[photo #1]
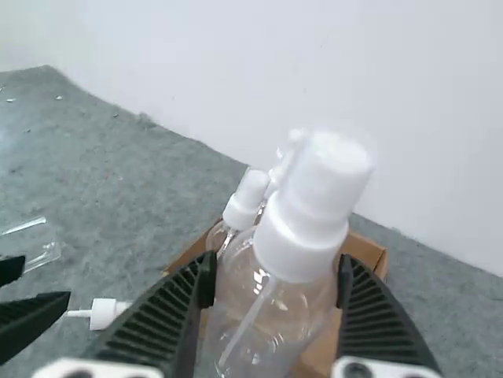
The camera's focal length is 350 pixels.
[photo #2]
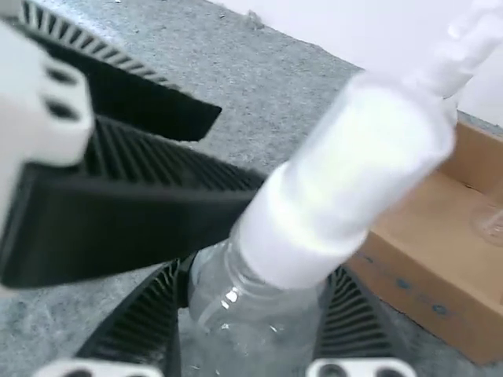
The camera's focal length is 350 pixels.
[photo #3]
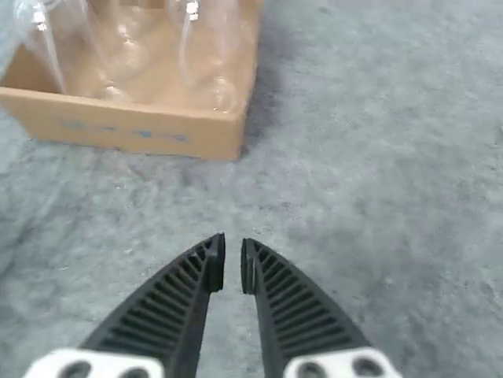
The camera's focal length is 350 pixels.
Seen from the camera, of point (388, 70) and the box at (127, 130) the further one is point (388, 70).
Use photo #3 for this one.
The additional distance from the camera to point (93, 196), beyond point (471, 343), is 45 millimetres.
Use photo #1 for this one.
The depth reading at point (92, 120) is 569 millimetres.
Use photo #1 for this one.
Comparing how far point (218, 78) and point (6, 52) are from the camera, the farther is point (6, 52).
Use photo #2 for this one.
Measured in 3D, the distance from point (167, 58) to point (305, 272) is 425 millimetres.
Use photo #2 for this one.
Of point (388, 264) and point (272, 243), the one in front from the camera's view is point (272, 243).
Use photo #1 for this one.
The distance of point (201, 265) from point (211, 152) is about 444 millimetres.
